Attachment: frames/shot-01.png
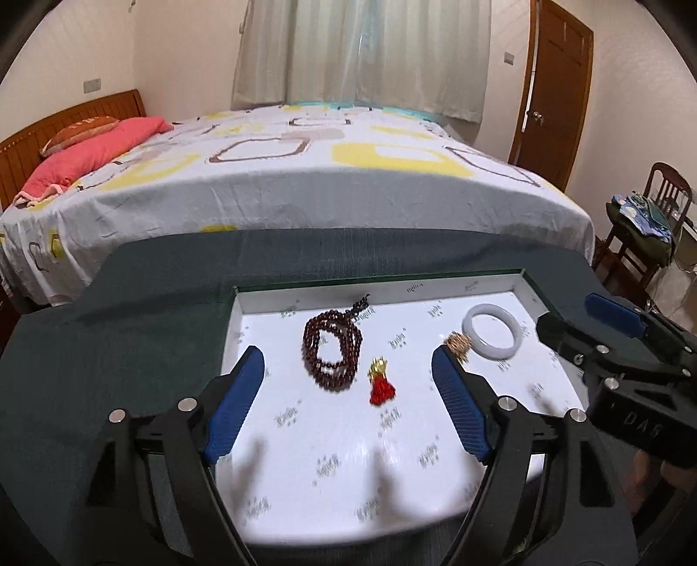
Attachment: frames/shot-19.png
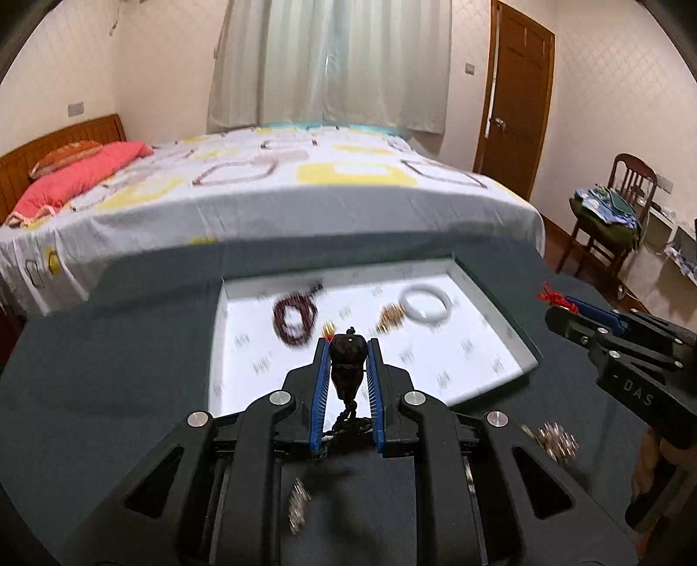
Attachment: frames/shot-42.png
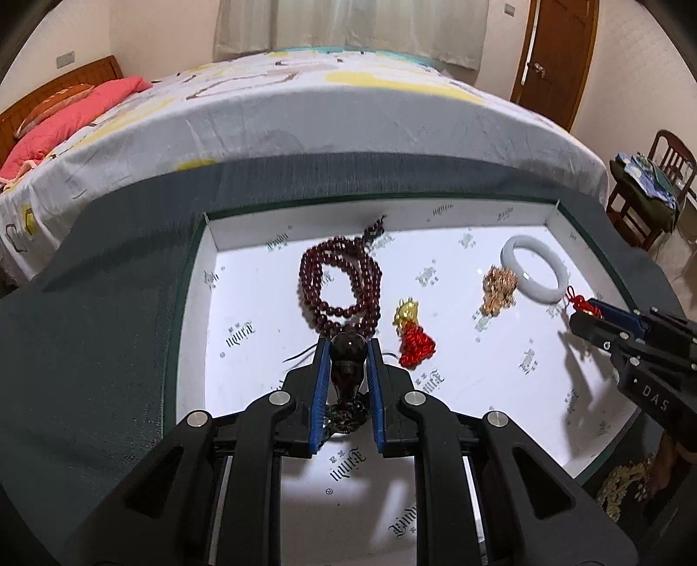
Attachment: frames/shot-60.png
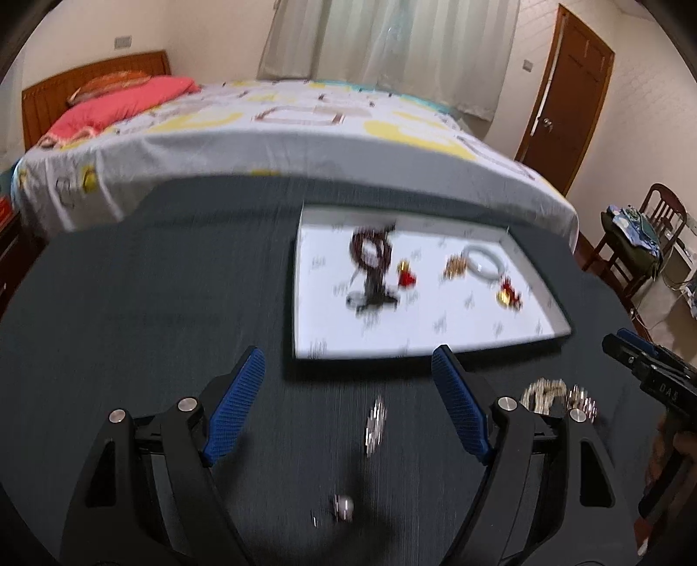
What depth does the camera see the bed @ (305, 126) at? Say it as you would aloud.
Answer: four hundred ninety-four millimetres
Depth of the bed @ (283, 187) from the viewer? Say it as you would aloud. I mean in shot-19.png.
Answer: four hundred seventy-eight millimetres
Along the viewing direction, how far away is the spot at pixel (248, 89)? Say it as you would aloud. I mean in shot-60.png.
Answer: one thousand thirty-three millimetres
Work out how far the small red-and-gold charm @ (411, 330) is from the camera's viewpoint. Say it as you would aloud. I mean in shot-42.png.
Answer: one hundred forty millimetres
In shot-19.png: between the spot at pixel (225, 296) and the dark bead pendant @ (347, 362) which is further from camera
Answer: the spot at pixel (225, 296)
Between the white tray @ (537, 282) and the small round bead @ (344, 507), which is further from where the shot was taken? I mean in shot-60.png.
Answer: the white tray
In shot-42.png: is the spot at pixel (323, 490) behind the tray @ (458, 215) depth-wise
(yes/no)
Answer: no
